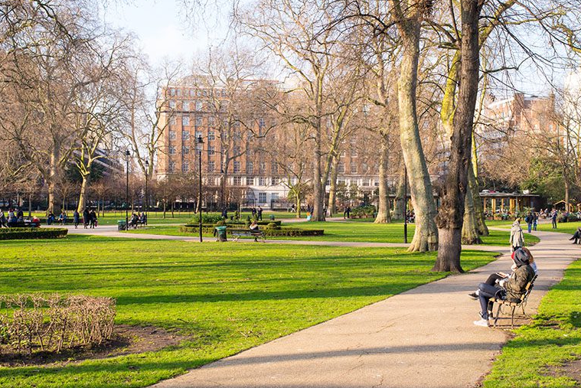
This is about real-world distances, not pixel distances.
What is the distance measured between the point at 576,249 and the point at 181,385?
21994 mm

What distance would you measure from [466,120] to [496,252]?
30.3 ft

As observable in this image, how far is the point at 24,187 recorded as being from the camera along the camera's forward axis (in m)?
65.3

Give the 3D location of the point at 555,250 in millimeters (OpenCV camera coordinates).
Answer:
(10333, 2210, 24037)

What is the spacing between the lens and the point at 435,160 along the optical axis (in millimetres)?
55240

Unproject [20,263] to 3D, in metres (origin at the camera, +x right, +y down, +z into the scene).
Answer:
(-7.79, 2.01, 18.48)

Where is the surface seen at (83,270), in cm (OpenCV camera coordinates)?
(-544, 201, 1672)

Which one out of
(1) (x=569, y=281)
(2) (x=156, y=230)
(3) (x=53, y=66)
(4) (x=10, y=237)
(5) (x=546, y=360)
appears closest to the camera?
(5) (x=546, y=360)

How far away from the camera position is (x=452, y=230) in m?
15.1

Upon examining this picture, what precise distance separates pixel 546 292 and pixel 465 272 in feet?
11.2

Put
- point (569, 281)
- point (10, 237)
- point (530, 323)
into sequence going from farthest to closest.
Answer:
point (10, 237), point (569, 281), point (530, 323)

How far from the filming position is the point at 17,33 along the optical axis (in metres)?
14.3

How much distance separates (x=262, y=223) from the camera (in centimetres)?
3811

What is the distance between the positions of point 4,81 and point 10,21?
9789 millimetres

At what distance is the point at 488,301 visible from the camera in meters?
8.64

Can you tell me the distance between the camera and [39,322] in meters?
7.42

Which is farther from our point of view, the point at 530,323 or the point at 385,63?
the point at 385,63

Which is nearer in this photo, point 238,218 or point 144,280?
point 144,280

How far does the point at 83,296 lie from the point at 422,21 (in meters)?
12.3

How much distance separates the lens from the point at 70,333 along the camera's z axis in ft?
25.3

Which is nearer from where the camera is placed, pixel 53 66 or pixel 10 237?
pixel 53 66

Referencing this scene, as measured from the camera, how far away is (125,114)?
57.0 metres

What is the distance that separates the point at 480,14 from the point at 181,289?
35.1 ft
